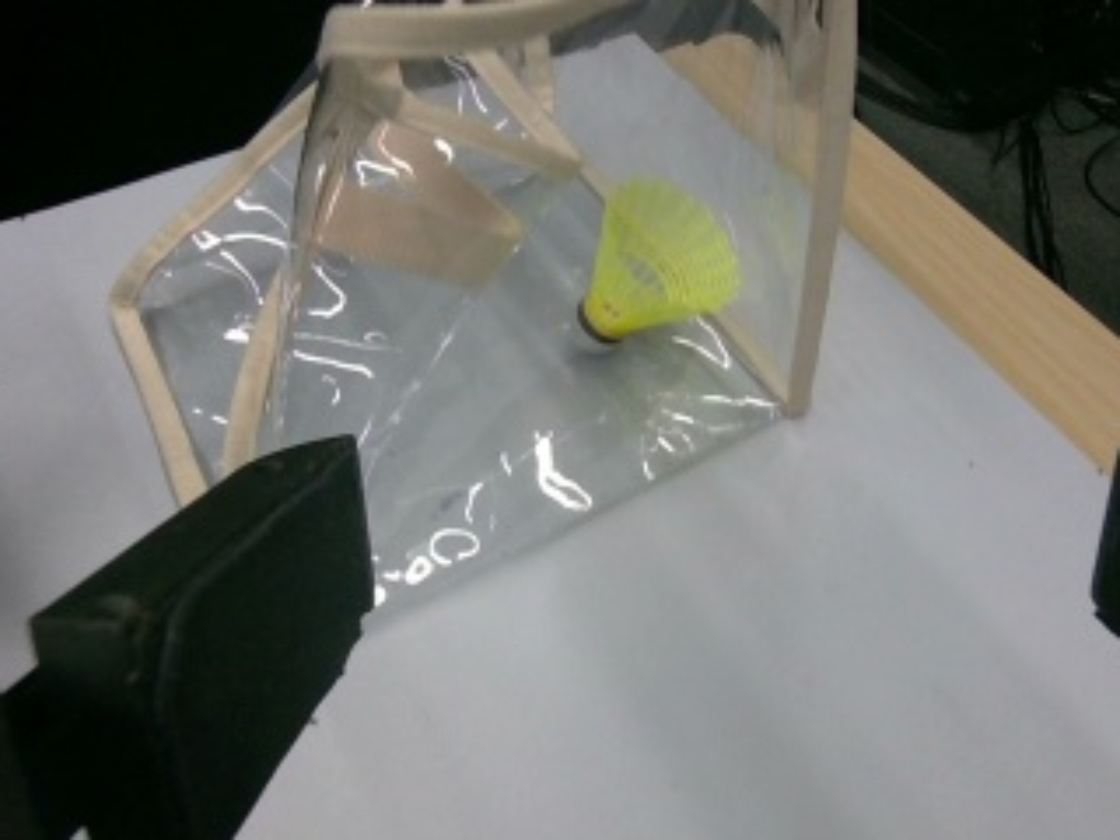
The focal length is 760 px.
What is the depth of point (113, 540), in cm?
30.0
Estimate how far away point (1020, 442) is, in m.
0.352
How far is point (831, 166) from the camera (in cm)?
24.8
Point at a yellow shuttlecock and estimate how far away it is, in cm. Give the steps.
Position in the image: (663, 264)
Edges: (628, 180), (670, 324)
Apparent size = sqrt((670 - 628)^2 + (324 - 180)^2) = 150 px
Actual size: about 6.4 cm
Depth = focal length * actual size / apparent size = 760 * 6.4 / 150 = 32.4 cm
